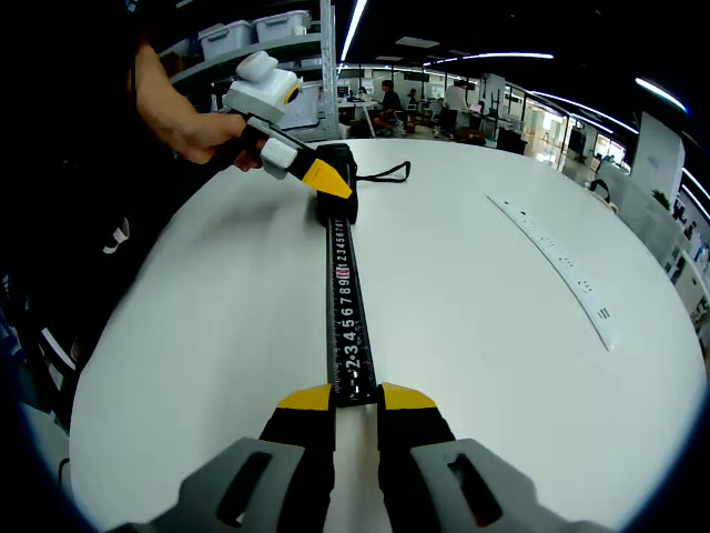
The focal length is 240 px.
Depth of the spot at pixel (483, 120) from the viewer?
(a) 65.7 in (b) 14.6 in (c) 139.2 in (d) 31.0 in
(c)
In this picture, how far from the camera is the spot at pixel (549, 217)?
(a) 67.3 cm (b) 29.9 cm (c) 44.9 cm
(b)
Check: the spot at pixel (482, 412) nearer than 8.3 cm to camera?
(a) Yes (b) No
(b)
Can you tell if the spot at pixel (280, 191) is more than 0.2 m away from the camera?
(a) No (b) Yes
(b)
